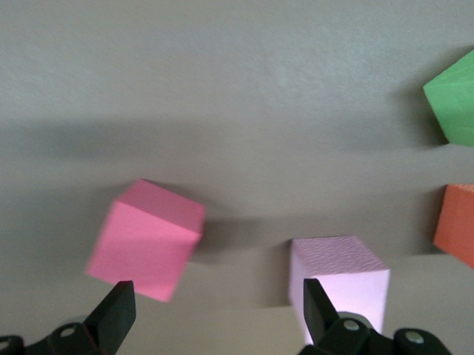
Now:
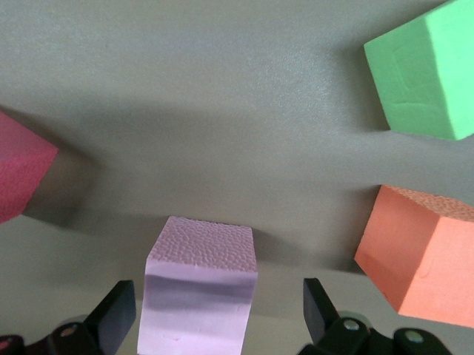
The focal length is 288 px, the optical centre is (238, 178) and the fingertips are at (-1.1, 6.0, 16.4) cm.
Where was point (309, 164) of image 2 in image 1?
[388, 180]
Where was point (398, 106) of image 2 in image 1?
[458, 129]
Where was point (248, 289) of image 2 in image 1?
[382, 283]
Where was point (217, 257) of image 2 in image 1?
[351, 264]
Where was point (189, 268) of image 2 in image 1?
[340, 276]
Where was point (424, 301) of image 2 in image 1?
out of view
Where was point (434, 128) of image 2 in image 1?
out of view
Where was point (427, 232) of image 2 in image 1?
out of view
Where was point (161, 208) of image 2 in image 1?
[281, 235]
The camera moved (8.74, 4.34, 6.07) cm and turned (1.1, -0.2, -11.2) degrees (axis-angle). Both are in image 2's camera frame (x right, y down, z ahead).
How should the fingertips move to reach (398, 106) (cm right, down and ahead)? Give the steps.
In image 1: (458, 129)
Lens distortion: small
Corrected for the turn = (458, 129) rotated by (-1.1, 0.2, 11.2) degrees = (464, 178)
Shift in y = 178 − 106 = 72 px
Pixels from centre = 178 − 178 = 0 px
Depth = (focal length × move down − pixels from centre × move ahead) ÷ shift = (288 × 4.34 − 0 × 6.07) ÷ 72 = (1249.92 − 0) ÷ 72 = 1249.92 ÷ 72 = 17.4 cm
Right of the camera = (x − centre x) × depth ÷ focal length = (398 − 238) × 17.4 ÷ 288 = 9.7 cm
Down from the camera = (y − centre y) × depth ÷ focal length = (106 − 178) × 17.4 ÷ 288 = -4.3 cm
Offset = (right, down, depth) − fingertips = (9.7, -4.3, 17.4) − (-1.1, 6.0, 16.4) = (10.8, -10.3, 1.0) cm
Between the fingers? no
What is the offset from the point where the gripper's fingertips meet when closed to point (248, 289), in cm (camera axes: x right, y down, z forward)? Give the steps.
In image 1: (382, 283)
Lens distortion: small
Corrected for the turn = (382, 283) rotated by (-1.1, 0.2, 11.2) degrees = (361, 316)
Shift in x = 361 − 248 = 113 px
Pixels from centre = 361 − 238 = 123 px
Depth = (focal length × move right − pixels from centre × move ahead) ÷ shift = (288 × 8.74 − 123 × 6.07) ÷ 113 = (2517.12 − 746.61) ÷ 113 = 1770.51 ÷ 113 = 15.7 cm
Right of the camera = (x − centre x) × depth ÷ focal length = (248 − 238) × 15.7 ÷ 288 = 0.5 cm
Down from the camera = (y − centre y) × depth ÷ focal length = (289 − 178) × 15.7 ÷ 288 = 6.1 cm
Offset = (right, down, depth) − fingertips = (0.5, 6.1, 15.7) − (-1.1, 6.0, 16.4) = (1.6, 0.1, -0.7) cm
Between the fingers? yes
